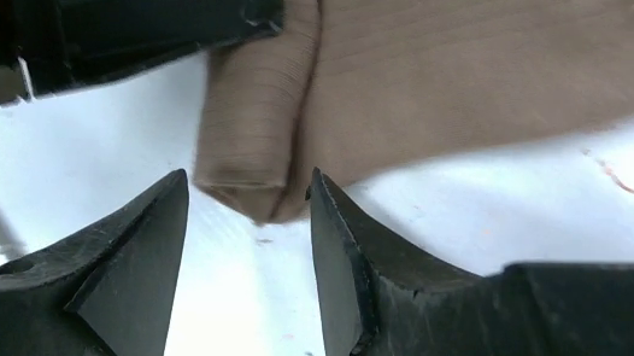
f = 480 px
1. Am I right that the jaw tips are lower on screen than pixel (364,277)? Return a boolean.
false
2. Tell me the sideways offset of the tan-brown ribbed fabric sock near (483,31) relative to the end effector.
78 mm to the right
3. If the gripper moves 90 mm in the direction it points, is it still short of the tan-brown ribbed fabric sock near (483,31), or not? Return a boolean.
false
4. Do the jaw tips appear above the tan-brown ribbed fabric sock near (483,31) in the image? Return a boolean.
false
